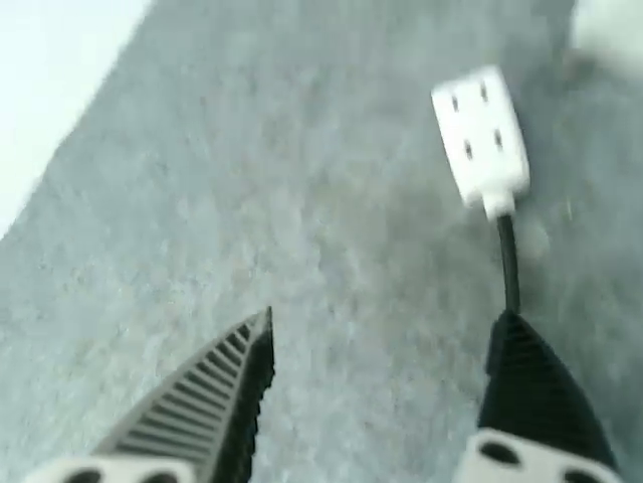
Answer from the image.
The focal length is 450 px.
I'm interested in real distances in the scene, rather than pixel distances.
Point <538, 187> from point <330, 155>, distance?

About 4.2in, straight-line.

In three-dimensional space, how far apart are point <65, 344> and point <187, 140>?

I'd say 7.1in.

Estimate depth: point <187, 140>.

Its depth is about 12.4in.

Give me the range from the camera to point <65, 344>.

Close to 13.5in.

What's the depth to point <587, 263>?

Somewhere near 6.8in.

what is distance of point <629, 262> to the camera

It's roughly 6.5in from the lens.

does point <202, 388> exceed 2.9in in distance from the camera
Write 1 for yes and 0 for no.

1

